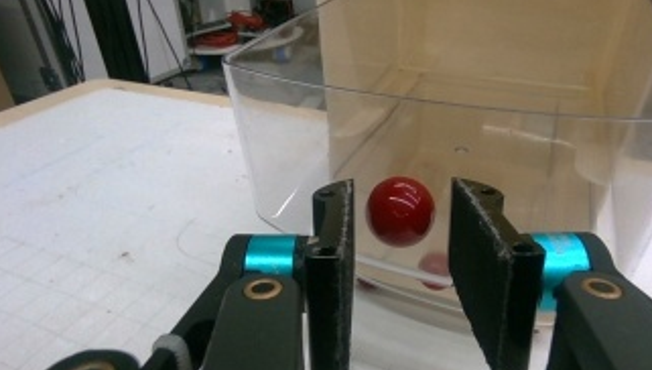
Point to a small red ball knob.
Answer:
(399,208)

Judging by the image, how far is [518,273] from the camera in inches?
2.77

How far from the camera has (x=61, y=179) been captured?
1.304 ft

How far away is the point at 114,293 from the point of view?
272 millimetres

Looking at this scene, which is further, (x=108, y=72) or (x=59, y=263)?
(x=108, y=72)

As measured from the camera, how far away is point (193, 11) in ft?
8.161

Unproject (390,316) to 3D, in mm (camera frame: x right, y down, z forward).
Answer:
(37, 73, 243)

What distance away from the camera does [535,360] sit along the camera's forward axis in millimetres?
211

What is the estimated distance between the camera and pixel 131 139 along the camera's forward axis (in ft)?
1.518

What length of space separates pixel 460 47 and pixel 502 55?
0.030m

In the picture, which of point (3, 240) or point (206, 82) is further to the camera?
point (206, 82)

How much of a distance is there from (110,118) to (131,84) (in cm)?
12.8

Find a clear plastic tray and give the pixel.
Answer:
[476, 131]

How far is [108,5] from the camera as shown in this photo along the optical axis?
1175 millimetres

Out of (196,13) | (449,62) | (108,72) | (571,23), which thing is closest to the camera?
(571,23)

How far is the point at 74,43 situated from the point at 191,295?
111.5cm

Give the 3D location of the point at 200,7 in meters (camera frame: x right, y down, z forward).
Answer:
(-0.693, -0.985, 2.532)

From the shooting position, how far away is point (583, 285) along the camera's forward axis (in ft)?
0.206

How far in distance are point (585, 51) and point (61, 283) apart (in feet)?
1.202
